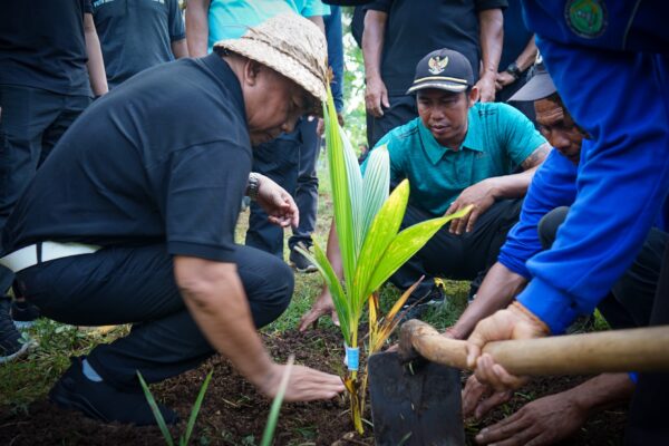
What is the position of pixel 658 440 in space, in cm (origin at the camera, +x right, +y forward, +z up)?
(63, 121, -42)

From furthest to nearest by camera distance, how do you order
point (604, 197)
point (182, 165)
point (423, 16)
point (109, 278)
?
point (423, 16)
point (109, 278)
point (182, 165)
point (604, 197)

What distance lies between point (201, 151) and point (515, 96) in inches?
47.0

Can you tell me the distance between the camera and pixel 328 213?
20.0ft

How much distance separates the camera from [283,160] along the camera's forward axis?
3.34 meters

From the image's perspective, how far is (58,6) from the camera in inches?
108

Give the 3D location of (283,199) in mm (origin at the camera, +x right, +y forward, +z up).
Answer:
(-186, 2291, 88)

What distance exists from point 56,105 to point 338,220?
1.67m

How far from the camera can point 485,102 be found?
3.32m

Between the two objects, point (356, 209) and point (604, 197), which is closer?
point (604, 197)

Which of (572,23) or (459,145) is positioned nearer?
(572,23)

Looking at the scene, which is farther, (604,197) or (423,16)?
(423,16)

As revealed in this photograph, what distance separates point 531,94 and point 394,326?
88cm

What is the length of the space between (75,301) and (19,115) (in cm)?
122

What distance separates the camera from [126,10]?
356cm

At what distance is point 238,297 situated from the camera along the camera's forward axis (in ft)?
4.89

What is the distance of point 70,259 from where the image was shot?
5.70 ft

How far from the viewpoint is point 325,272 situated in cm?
177

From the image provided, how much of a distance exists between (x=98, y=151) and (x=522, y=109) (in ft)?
8.80

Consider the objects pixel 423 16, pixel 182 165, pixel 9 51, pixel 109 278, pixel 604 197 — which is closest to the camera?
pixel 604 197

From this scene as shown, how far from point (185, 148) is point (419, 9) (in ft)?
7.32

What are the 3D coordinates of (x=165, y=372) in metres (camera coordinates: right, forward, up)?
(-0.50, 1.85, -0.44)

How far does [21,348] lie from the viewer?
2439 mm
